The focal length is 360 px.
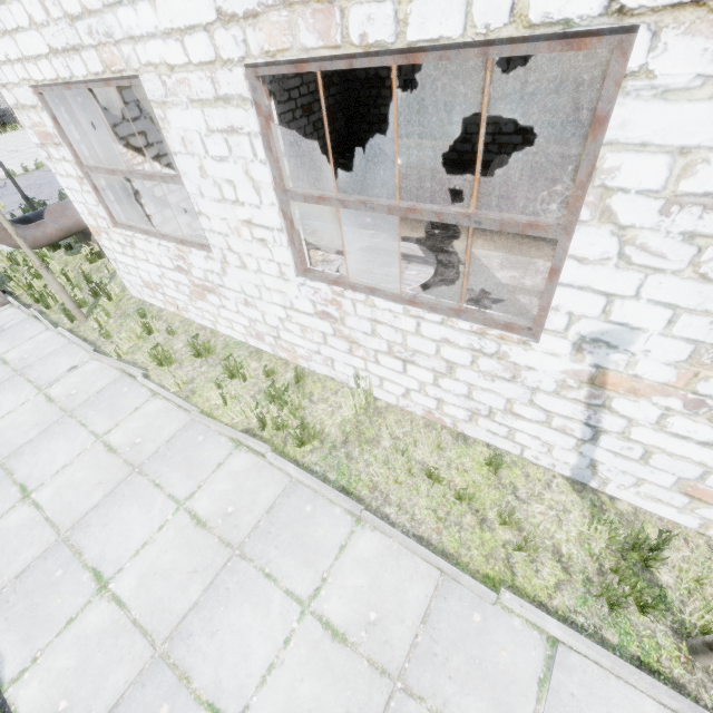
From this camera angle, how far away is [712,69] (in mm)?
1740

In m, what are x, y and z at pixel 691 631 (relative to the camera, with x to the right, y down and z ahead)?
(2.86, 2.35, 3.05)

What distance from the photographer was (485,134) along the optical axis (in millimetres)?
10523

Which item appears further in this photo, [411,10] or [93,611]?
[93,611]

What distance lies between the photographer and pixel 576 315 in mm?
2875

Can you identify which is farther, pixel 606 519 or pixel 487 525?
pixel 487 525

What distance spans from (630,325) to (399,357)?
2.32 m

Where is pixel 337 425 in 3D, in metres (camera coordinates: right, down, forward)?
(-0.27, 0.96, 5.01)

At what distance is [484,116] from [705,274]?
10346 millimetres

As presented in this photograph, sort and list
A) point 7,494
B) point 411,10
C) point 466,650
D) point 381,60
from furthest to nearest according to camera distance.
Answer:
point 7,494, point 466,650, point 381,60, point 411,10

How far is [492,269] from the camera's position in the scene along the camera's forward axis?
671cm

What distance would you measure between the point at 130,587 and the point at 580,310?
5127 millimetres

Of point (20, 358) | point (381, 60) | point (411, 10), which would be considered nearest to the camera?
point (411, 10)

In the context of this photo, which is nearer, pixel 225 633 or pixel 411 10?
pixel 411 10

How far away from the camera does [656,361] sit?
276 cm

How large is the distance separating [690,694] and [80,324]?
34.0 feet

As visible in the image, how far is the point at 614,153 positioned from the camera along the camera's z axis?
2.13 meters

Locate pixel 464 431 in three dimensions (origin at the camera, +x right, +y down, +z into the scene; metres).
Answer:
(1.40, 0.98, 4.66)

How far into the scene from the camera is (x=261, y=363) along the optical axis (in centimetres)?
611

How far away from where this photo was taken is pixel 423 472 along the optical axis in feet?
14.3

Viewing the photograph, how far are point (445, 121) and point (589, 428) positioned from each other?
10809 millimetres

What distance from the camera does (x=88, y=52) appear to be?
13.3 feet

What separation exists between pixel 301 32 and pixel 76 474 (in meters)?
5.73
